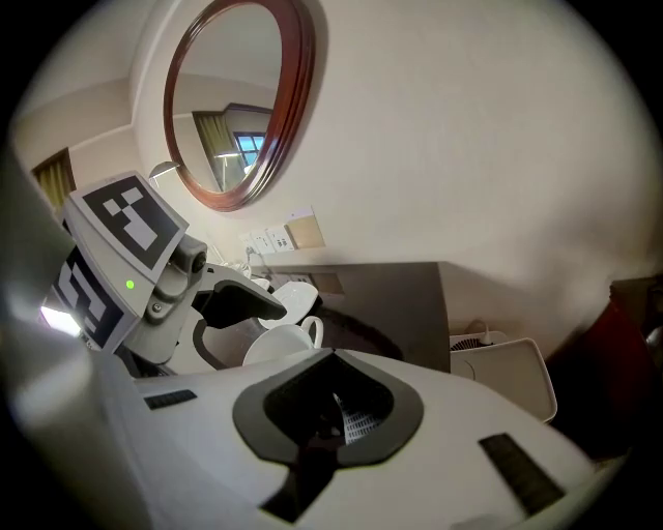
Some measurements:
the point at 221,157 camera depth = 371 mm.
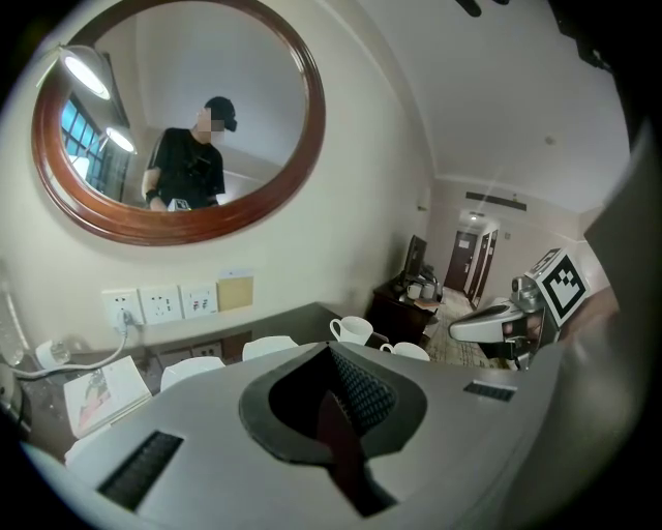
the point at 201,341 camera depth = 315 mm.
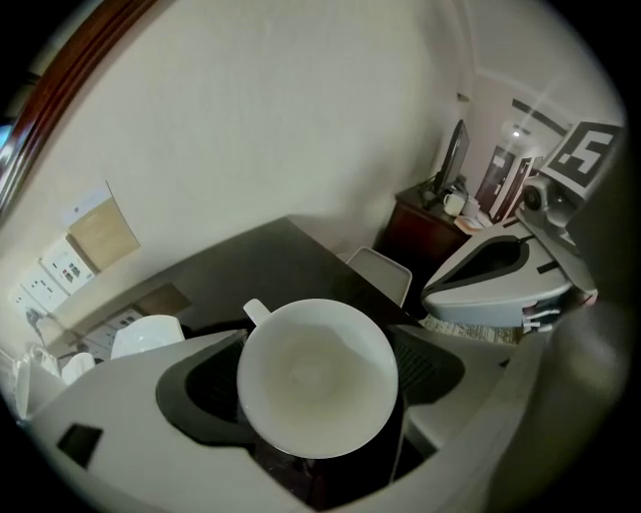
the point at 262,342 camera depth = 81 mm.
